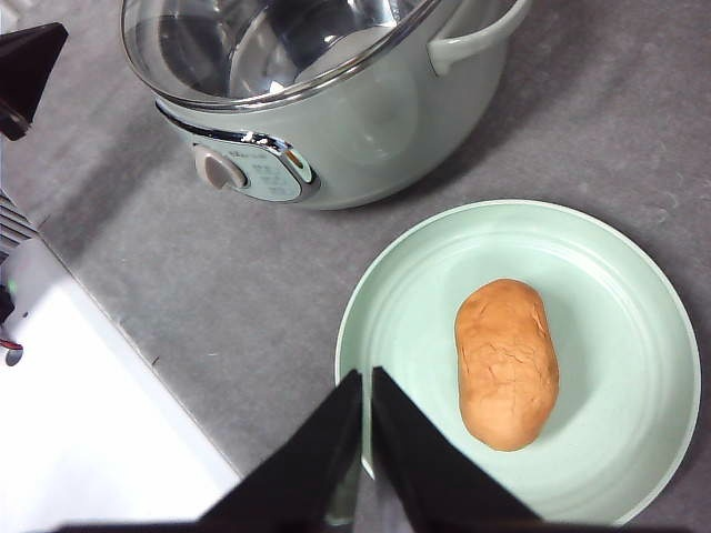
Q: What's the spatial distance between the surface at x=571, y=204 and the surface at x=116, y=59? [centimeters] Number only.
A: 50.9
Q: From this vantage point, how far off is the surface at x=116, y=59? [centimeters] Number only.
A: 56.2
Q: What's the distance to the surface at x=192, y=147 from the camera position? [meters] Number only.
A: 0.329
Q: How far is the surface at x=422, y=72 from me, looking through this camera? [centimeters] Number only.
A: 27.9
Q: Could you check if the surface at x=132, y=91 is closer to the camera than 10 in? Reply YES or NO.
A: NO
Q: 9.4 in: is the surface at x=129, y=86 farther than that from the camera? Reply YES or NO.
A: YES
